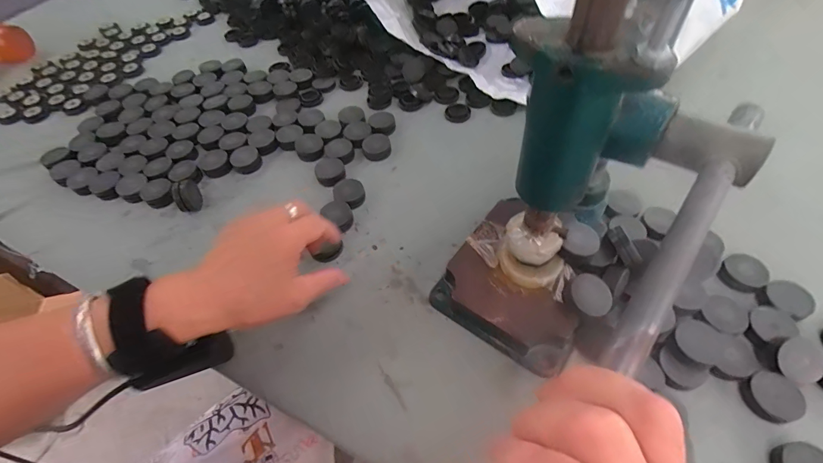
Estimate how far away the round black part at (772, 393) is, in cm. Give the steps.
Opposite edges: (741, 397), (804, 397)
Real size ≈ 4.4 cm
Size in the image = 804 − 741 = 63 px
Focal length ≈ 400 px
Depth = focal length × real size ÷ size in the image = 400 × 4.4 ÷ 63 = 27.9 cm
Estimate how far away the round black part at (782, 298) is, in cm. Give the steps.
Opposite edges: (762, 288), (813, 312)
Real size ≈ 4.6 cm
Size in the image = √((813 − 762)² + (312 − 288)²) = 56 px
Depth = focal length × real size ÷ size in the image = 400 × 4.6 ÷ 56 = 32.9 cm
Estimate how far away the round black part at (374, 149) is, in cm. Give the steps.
Opposite edges: (361, 147), (391, 147)
Real size ≈ 3.6 cm
Size in the image = 391 − 361 = 30 px
Depth = focal length × real size ÷ size in the image = 400 × 3.6 ÷ 30 = 48.0 cm
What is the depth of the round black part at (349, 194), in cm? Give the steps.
Opposite edges: (333, 194), (365, 194)
Real size ≈ 3.5 cm
Size in the image = 365 − 333 = 32 px
Depth = focal length × real size ÷ size in the image = 400 × 3.5 ÷ 32 = 43.8 cm
